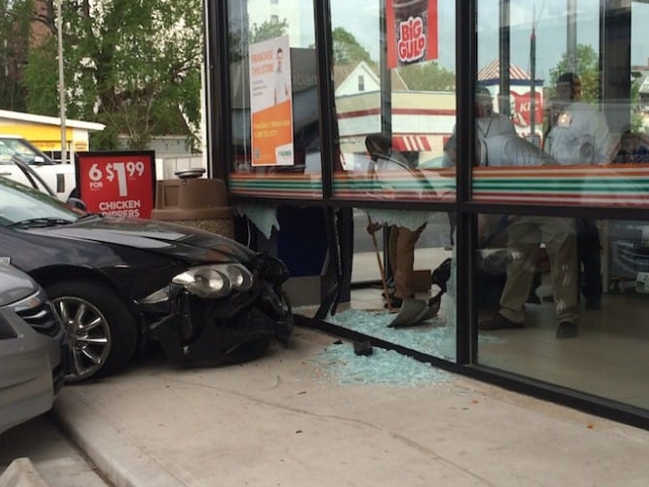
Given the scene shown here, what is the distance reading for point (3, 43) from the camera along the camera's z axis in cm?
4154

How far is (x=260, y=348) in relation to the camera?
628cm

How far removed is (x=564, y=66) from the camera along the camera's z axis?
5455 millimetres

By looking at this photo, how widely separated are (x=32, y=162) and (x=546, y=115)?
1322 centimetres

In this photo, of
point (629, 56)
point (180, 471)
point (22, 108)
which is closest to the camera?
point (180, 471)

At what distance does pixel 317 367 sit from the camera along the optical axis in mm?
6013

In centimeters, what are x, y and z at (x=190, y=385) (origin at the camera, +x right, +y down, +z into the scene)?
(-95, 101, 559)

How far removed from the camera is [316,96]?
23.6ft

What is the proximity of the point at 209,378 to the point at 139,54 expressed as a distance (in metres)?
31.0

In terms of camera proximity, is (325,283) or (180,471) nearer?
(180,471)

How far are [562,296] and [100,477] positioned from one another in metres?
3.56

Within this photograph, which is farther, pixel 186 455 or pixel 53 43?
pixel 53 43

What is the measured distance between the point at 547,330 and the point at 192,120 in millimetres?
32271

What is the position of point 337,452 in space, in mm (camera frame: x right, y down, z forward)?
(69, 1121, 4233)

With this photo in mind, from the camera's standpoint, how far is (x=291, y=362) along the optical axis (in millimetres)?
6205

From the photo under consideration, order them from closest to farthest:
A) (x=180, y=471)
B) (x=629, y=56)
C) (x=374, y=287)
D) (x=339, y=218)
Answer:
(x=180, y=471), (x=629, y=56), (x=339, y=218), (x=374, y=287)

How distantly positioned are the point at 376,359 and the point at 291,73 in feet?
9.56

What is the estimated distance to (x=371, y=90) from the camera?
6789mm

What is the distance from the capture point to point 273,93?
305 inches

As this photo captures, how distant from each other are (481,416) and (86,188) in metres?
5.52

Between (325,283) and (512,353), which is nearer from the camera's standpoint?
(512,353)

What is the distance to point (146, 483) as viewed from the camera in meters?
3.85

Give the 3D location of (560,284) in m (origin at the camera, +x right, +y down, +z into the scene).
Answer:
(1.77, 0.30, 5.92)
